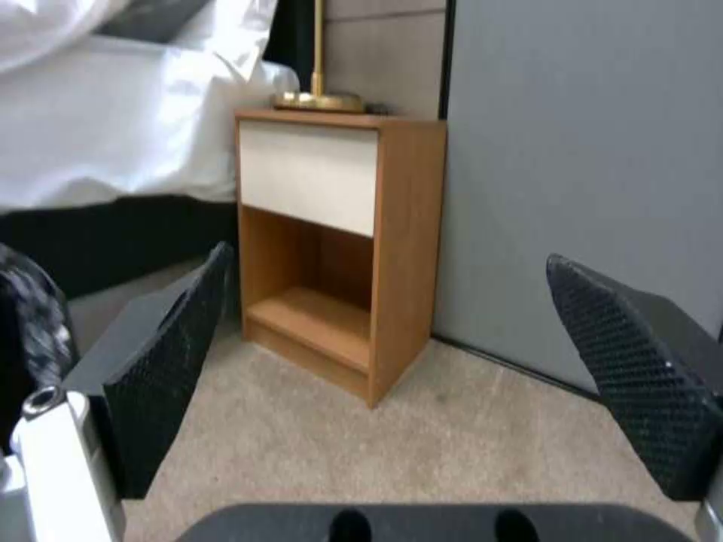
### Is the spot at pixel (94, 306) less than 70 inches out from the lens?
yes

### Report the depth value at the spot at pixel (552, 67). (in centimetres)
Its depth is about 73.9 centimetres.

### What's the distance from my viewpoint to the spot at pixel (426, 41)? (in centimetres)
Around 87.9 centimetres.

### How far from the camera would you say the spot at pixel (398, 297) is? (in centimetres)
The depth is 79.8 centimetres.

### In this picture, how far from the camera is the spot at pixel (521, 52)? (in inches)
Approximately 30.2 inches.

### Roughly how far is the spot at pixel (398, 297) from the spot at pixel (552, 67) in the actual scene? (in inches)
Roughly 18.7 inches.

